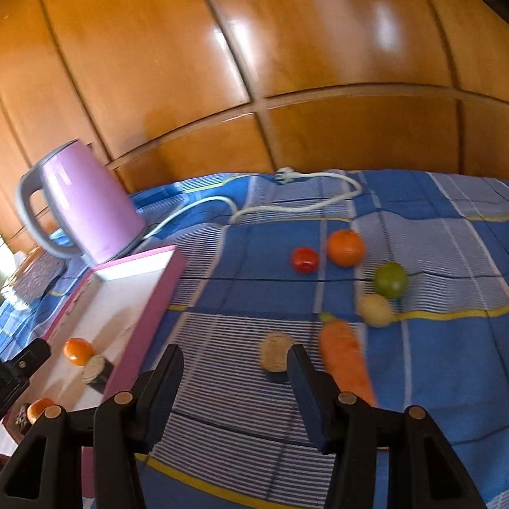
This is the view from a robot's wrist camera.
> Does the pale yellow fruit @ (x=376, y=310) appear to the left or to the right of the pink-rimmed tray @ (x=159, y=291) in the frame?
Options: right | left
right
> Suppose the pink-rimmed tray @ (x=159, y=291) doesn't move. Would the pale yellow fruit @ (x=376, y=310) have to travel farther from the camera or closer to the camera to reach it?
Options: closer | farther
farther
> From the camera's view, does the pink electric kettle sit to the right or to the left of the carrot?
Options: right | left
left
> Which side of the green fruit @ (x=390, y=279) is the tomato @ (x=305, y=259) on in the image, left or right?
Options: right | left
left
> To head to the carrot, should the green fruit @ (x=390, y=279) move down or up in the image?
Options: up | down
down
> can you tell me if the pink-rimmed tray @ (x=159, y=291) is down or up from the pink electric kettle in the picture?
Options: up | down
down
